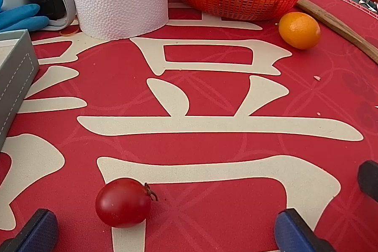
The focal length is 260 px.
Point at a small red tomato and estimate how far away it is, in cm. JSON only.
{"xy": [124, 203], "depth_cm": 10.0}
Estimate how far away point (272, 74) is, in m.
0.175
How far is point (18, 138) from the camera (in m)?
0.140
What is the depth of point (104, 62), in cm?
18.1
